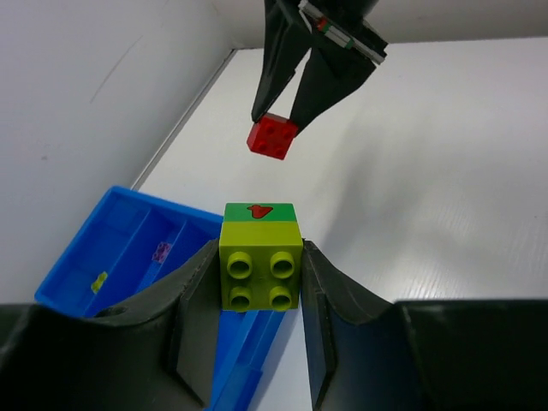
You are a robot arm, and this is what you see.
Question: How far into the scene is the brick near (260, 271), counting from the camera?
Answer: 12.7 centimeters.

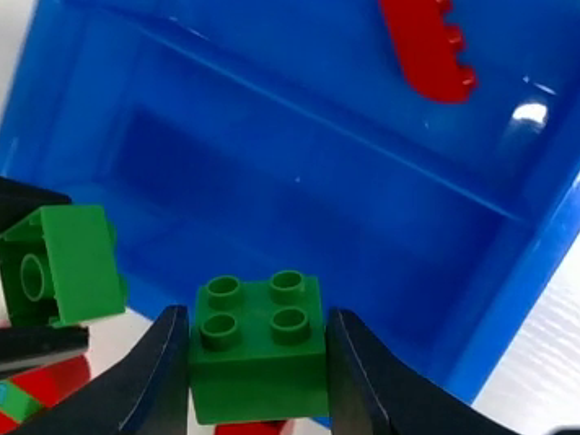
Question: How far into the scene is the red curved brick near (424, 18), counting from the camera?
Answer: 23.8 centimeters.

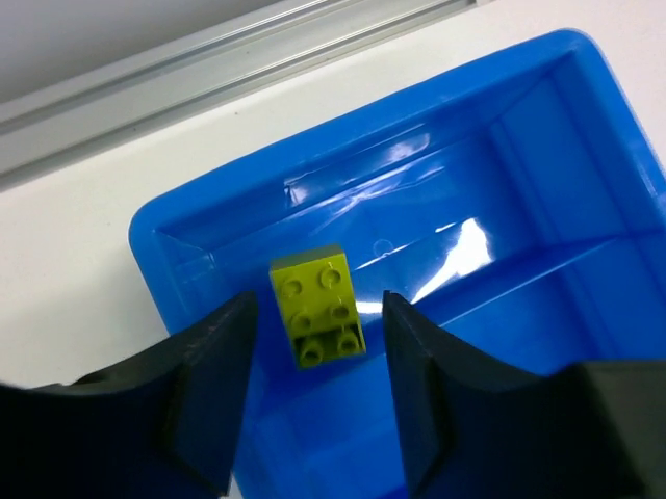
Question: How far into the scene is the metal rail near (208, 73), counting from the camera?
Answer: 23.7 centimeters.

